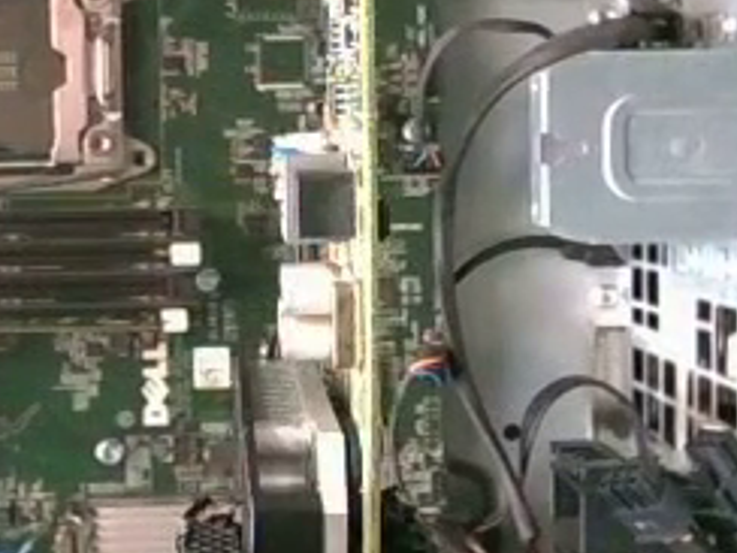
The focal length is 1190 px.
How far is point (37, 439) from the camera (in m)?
0.377
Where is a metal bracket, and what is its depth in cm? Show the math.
Pixel: (659, 143)
Edge pixels: (700, 49), (700, 240)
Size in pixels = 240 - 49 = 191 px
True size ≈ 4.8 cm
Depth = focal length * true size / size in pixels = 1190 * 4.8 / 191 = 29.9 cm
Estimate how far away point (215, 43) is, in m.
0.376
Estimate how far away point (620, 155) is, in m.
0.299
